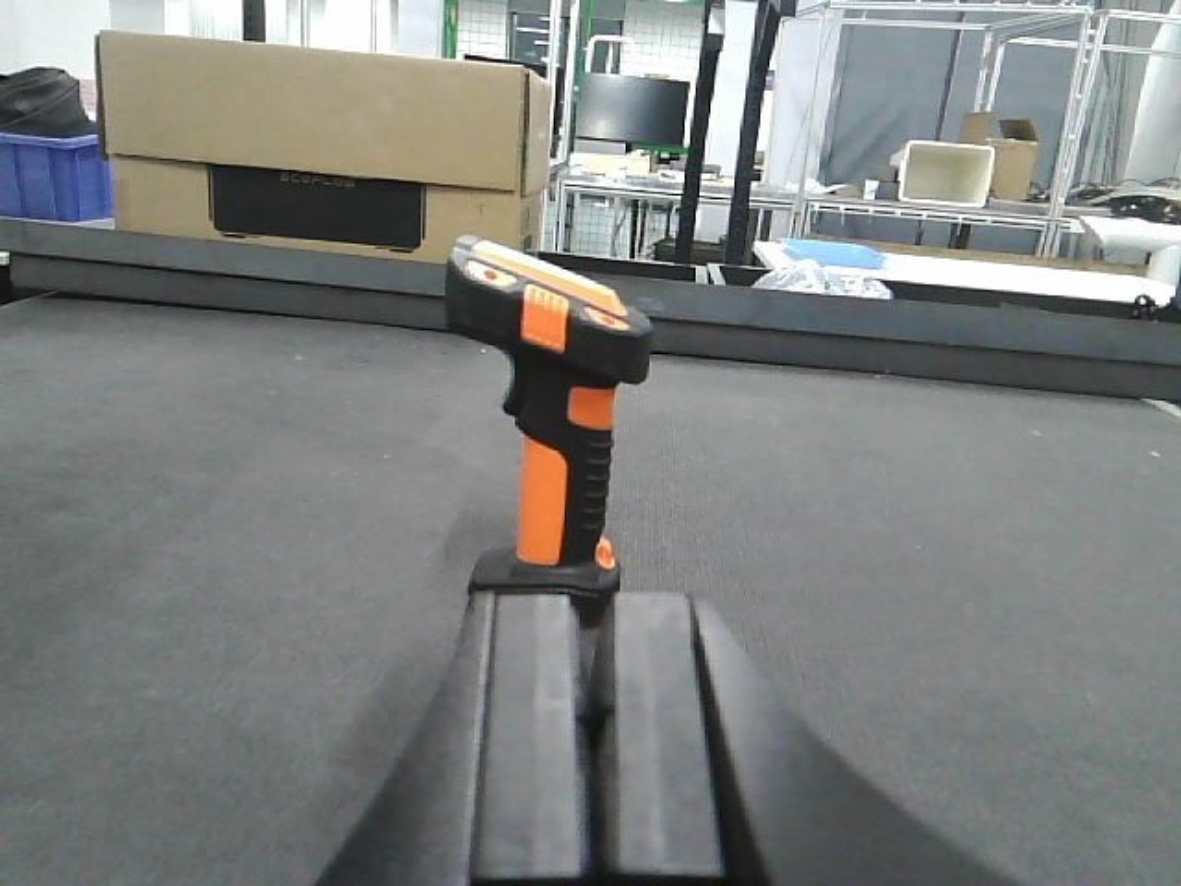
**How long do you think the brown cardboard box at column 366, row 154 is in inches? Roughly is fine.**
About 19 in

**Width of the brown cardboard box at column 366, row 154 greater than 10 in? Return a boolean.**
False

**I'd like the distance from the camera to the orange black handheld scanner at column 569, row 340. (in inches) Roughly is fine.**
About 16 in

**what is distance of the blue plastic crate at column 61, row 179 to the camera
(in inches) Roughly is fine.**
About 65 in

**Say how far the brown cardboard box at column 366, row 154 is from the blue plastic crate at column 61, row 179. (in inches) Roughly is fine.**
About 38 in

